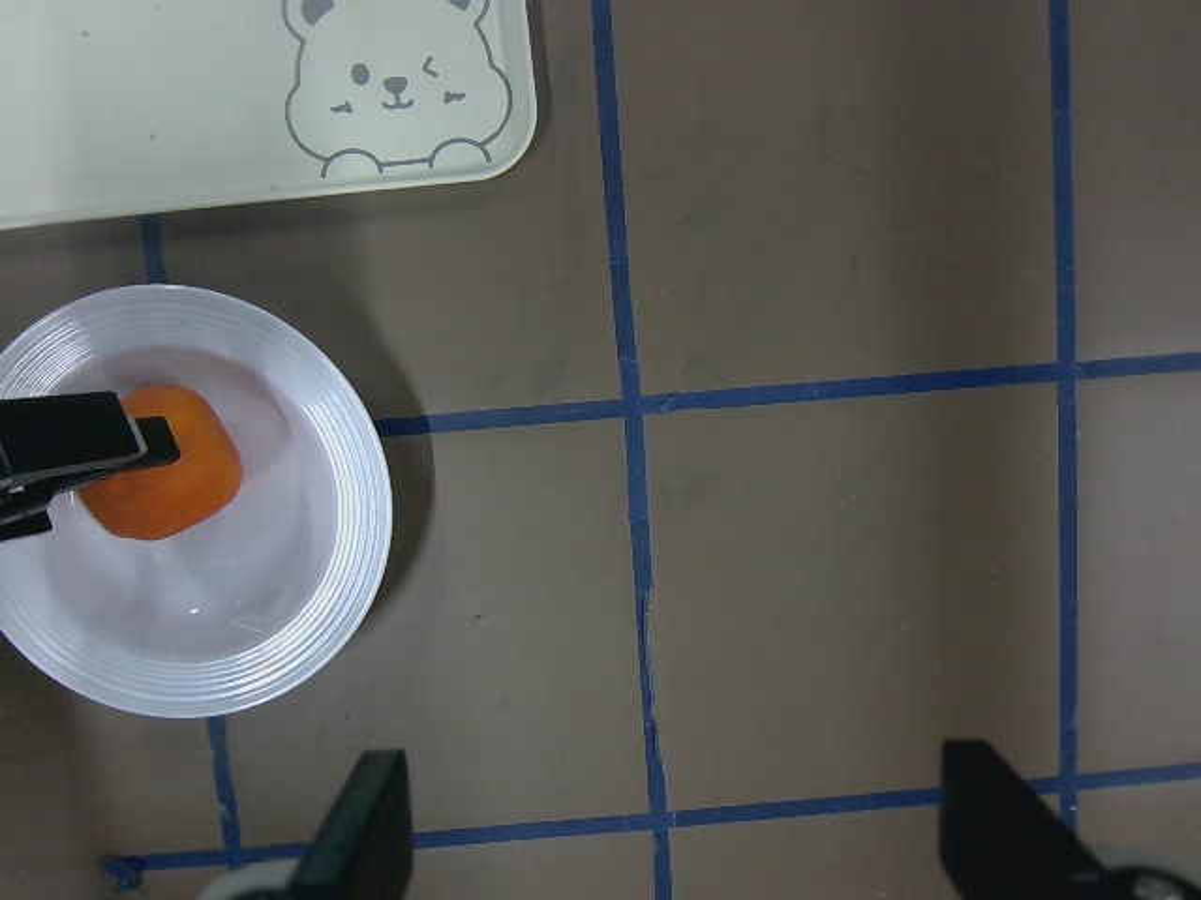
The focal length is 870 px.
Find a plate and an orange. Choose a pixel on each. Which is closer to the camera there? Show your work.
Plate: pixel (207, 619), depth ≈ 47.0 cm
Orange: pixel (147, 505), depth ≈ 40.0 cm
Comparison: 40.0 < 47.0
Answer: orange
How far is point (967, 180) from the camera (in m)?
0.46
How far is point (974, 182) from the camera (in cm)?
46.0
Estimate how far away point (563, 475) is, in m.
0.48
